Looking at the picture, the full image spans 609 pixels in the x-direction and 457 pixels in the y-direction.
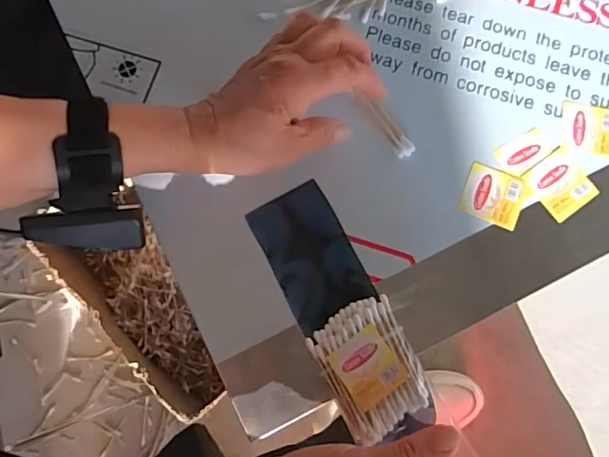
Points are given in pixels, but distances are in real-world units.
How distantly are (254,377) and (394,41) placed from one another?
280mm

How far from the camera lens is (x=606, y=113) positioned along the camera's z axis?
15.12 inches

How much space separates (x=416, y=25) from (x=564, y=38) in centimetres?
11.7

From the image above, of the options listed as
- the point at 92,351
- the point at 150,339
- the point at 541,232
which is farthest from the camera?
the point at 92,351

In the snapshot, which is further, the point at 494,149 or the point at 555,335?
the point at 555,335

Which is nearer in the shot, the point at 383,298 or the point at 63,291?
the point at 383,298

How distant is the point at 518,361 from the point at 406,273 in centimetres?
53.7

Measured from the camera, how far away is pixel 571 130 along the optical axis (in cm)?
38.1

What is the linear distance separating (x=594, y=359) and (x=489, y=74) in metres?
0.62

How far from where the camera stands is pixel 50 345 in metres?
0.79

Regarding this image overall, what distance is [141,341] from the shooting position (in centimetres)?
70.2

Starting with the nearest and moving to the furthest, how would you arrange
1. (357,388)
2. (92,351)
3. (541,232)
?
(357,388)
(541,232)
(92,351)

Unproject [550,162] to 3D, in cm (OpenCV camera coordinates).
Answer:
(18.5, -5.0, 37.5)

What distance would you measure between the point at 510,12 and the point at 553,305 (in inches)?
21.42

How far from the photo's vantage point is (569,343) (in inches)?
31.52

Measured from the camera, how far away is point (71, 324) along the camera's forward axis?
0.80m

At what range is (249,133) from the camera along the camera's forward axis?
29.8 cm

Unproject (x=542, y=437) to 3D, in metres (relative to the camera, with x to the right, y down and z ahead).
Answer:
(0.365, 0.320, 0.770)

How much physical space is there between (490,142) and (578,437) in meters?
0.63

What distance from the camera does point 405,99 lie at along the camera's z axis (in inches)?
15.21

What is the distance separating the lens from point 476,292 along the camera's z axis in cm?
35.8

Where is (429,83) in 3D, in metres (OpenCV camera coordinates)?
(0.098, -0.113, 0.387)

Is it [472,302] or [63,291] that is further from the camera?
[63,291]
